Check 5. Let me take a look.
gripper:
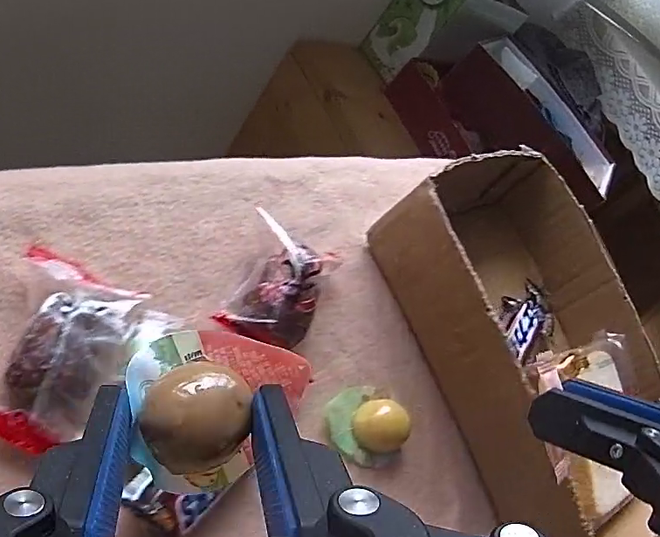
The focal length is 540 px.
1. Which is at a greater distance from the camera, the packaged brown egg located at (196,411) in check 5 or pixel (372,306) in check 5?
pixel (372,306) in check 5
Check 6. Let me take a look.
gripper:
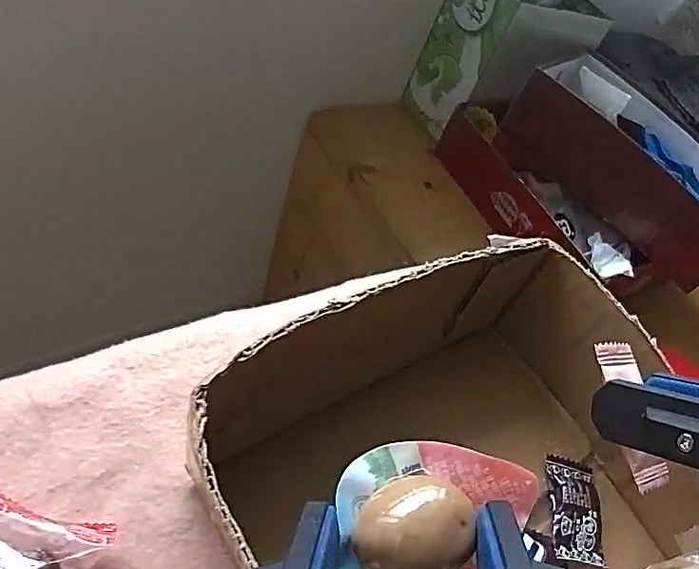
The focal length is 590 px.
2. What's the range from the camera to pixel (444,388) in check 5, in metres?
0.300
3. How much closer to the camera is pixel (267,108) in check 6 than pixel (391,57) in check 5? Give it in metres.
0.166
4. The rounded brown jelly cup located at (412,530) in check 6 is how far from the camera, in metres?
0.109
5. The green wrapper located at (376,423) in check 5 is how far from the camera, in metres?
0.254
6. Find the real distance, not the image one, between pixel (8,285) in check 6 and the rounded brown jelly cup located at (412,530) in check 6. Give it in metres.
0.779
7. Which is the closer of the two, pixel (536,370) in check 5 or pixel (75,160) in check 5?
pixel (536,370) in check 5
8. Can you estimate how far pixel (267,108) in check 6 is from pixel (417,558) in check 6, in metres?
0.700
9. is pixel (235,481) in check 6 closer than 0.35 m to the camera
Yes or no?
Yes.
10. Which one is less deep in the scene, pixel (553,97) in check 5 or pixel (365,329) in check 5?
pixel (365,329) in check 5
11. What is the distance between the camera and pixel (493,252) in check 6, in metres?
0.220
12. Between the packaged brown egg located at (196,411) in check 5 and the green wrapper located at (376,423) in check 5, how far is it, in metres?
0.159
